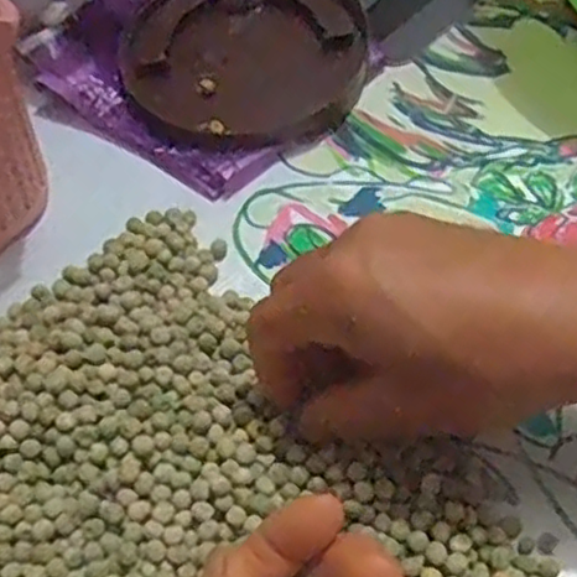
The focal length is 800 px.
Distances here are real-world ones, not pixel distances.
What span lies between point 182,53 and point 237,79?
1.26 inches

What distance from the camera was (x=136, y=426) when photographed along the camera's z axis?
0.29 metres

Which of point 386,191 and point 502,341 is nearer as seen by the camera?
point 502,341

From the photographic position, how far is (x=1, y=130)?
1.061 ft

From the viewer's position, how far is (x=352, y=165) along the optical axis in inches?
14.84

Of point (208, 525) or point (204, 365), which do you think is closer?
point (208, 525)

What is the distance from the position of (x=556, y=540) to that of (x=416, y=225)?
0.12 meters

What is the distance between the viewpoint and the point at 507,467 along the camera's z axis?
11.33 inches

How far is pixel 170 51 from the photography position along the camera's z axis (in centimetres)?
40.7

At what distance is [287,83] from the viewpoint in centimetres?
40.0

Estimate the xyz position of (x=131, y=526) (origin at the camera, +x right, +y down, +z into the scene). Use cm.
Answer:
(-5.4, 8.2, 27.6)

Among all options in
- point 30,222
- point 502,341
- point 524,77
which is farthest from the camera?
point 524,77

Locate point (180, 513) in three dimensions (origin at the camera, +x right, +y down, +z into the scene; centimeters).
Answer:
(-3.7, 7.8, 27.7)

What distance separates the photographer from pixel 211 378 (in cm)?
30.6

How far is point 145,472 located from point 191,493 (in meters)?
0.02

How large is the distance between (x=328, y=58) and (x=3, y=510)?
256 mm

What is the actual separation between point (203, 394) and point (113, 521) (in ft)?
0.18

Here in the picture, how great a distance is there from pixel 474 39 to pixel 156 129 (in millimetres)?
171

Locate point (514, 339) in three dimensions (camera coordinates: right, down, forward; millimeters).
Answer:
(64, 15, 225)

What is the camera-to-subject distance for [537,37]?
418mm

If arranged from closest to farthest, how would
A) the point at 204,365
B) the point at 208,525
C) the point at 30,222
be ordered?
the point at 208,525 → the point at 204,365 → the point at 30,222

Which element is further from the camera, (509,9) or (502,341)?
(509,9)

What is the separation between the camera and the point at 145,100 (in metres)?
0.40
